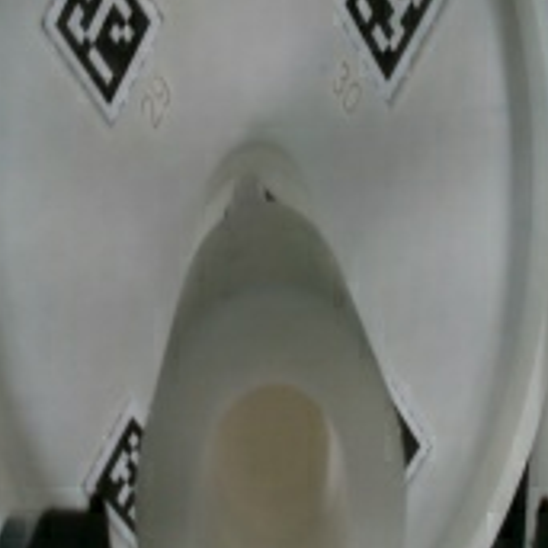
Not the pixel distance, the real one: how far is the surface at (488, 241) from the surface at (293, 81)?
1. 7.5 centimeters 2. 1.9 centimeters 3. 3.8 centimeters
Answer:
1. 7.5 centimeters
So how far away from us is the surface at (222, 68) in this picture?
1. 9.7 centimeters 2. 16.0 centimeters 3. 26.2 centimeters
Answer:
2. 16.0 centimeters
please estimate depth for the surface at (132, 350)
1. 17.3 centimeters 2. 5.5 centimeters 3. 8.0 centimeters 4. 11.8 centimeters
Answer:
1. 17.3 centimeters
